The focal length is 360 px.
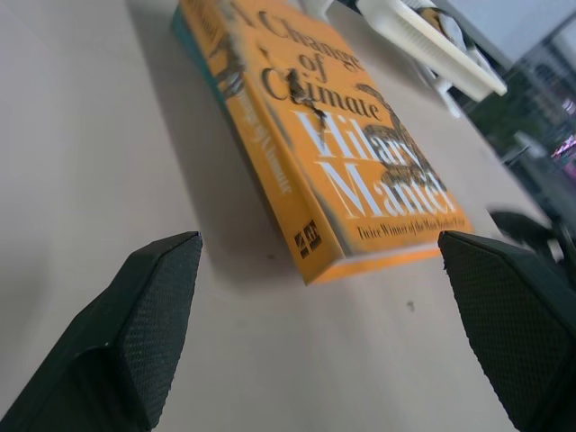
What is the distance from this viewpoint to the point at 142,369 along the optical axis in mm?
64

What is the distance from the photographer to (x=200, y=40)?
225 mm

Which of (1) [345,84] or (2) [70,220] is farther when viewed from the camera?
(1) [345,84]

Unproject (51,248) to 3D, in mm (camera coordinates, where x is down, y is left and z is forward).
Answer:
(12, 93, 137)

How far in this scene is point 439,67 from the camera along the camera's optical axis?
584mm

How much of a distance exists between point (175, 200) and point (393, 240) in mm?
116

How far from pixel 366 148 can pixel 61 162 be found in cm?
17.0

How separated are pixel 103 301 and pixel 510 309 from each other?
0.078 metres

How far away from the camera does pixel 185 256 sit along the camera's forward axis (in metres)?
0.090

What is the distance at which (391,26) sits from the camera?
484 mm

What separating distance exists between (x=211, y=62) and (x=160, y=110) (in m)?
0.043

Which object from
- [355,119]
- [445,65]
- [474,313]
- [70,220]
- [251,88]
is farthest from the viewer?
[445,65]

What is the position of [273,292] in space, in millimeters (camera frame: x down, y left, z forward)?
(40, 9, 190)

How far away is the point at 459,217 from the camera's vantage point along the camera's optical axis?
0.251 meters

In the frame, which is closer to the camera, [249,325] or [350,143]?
[249,325]

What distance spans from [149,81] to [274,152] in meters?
0.111

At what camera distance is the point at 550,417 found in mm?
61

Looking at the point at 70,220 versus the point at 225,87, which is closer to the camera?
the point at 70,220

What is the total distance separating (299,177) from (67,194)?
103 millimetres

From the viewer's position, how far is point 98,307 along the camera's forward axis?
0.063 metres

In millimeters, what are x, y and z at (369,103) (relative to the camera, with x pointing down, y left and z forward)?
(-89, -62, 277)

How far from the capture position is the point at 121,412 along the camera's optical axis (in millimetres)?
62

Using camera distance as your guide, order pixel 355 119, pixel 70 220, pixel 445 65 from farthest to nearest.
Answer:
pixel 445 65
pixel 355 119
pixel 70 220
